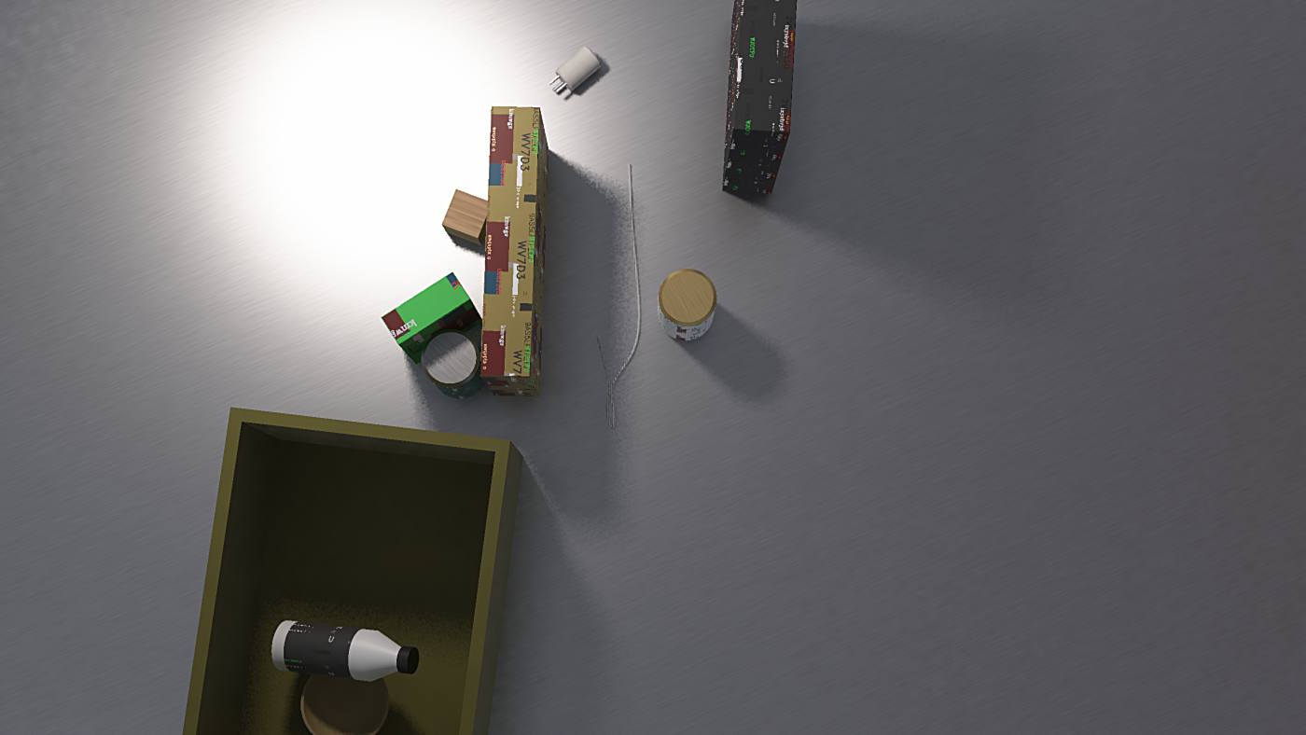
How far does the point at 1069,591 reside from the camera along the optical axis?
88.23 inches

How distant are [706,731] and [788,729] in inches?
3.74

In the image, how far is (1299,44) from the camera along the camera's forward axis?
2325 millimetres

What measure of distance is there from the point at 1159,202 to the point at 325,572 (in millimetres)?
1082

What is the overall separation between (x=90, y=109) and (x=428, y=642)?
0.759 m

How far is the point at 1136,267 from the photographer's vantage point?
7.513ft

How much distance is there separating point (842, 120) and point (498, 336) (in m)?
0.528

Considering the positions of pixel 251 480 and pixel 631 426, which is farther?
pixel 631 426

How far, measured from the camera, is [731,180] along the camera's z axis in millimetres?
2243

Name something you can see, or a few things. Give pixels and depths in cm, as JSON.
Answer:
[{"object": "can", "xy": [453, 363], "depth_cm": 214.9}, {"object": "bottle", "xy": [340, 652], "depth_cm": 211.6}]

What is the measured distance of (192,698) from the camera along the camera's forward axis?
78.94 inches

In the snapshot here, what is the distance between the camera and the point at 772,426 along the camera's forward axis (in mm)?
2264

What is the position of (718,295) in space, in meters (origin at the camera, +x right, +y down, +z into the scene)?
(0.078, -0.086, 2.284)

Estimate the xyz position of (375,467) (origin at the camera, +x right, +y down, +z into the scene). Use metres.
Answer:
(-0.326, 0.118, 2.253)

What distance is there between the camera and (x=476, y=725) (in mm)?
2036

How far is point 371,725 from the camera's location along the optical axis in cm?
217.9
